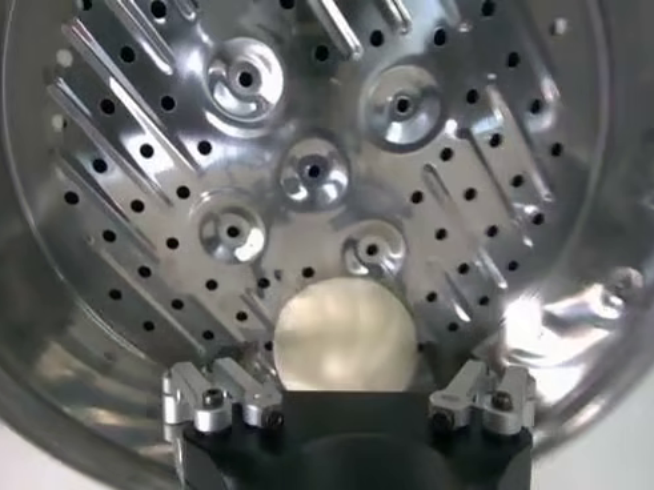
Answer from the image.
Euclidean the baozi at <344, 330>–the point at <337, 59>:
12.5 cm
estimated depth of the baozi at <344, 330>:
21.6 cm
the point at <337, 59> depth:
19.4 cm
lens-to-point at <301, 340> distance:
23.0 cm
